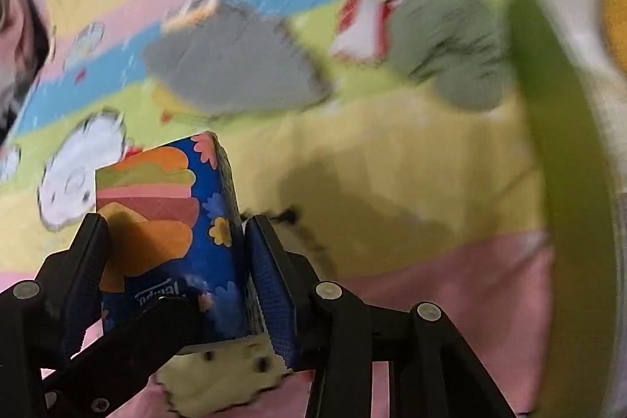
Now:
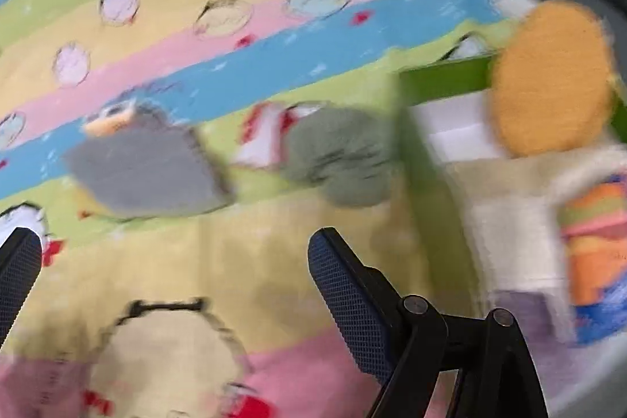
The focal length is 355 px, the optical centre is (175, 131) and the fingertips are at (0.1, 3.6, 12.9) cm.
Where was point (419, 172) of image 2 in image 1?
[540, 75]
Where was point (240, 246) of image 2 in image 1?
[341, 149]
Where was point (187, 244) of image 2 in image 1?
[280, 145]
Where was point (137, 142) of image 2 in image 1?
[222, 35]
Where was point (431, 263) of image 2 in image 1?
[548, 186]
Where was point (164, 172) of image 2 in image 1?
[254, 63]
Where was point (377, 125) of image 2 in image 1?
[491, 15]
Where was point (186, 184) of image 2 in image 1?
[279, 77]
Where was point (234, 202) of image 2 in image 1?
[333, 98]
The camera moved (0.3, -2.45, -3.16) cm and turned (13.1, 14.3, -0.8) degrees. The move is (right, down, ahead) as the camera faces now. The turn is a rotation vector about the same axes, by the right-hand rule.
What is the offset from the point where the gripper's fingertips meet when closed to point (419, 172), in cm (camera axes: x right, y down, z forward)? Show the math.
Match in image 1: (540, 75)
Lens distortion: too large to triangulate
Depth by eye ≈ 17.5 cm
Right of the camera ≈ 14.6 cm
Down from the camera ≈ 2.4 cm
Offset = (right, down, depth) - fingertips = (14.6, 2.4, 17.5) - (0.1, 3.6, 12.9) = (14.5, -1.2, 4.6) cm
Would the fingertips close on that exact spot? no
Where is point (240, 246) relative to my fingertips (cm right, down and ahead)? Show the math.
Match in image 1: (341, 149)
Lens distortion: too large to triangulate
Depth by eye ≈ 26.0 cm
Right of the camera ≈ 5.0 cm
Down from the camera ≈ 8.9 cm
Offset = (right, down, depth) - fingertips = (5.0, 8.9, 26.0) - (0.1, 3.6, 12.9) = (4.9, 5.3, 13.1) cm
Would the fingertips close on that exact spot? no
